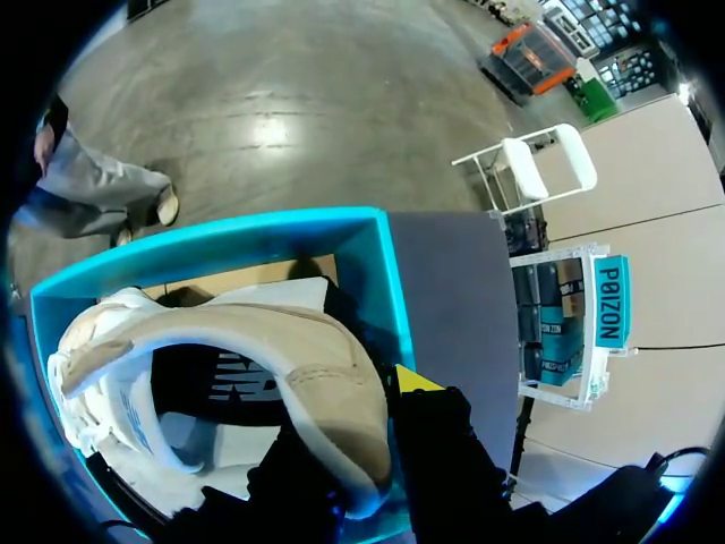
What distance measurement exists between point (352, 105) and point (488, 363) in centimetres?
150.2

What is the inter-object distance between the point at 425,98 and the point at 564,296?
5.415ft

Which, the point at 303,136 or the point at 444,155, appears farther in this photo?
the point at 444,155

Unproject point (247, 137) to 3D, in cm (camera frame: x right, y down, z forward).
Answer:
(-68.2, -73.4, 94.6)

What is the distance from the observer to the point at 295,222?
0.132 m

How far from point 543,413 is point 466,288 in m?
1.786

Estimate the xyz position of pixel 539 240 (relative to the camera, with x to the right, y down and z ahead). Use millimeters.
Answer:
(981, -230, 1201)

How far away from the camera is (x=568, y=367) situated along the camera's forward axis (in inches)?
36.54

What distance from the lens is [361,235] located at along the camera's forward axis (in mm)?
176

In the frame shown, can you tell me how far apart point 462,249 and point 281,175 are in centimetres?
99.8

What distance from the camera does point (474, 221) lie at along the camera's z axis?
0.376 metres

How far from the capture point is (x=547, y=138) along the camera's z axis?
2.139 meters

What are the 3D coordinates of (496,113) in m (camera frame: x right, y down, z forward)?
(1.208, -1.684, 1.787)

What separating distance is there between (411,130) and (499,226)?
126.4 centimetres

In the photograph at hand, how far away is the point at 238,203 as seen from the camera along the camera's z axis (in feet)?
3.044

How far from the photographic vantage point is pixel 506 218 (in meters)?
1.286

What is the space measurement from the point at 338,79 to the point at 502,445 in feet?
6.358

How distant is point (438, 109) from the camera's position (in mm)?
1452

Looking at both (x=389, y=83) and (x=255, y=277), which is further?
(x=389, y=83)

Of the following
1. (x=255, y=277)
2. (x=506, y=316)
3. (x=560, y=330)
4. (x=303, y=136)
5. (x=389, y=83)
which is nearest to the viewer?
(x=255, y=277)

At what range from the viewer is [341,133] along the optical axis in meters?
1.144

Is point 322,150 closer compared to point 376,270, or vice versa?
point 376,270

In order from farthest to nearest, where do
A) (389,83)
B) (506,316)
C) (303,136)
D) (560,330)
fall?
(389,83), (303,136), (560,330), (506,316)
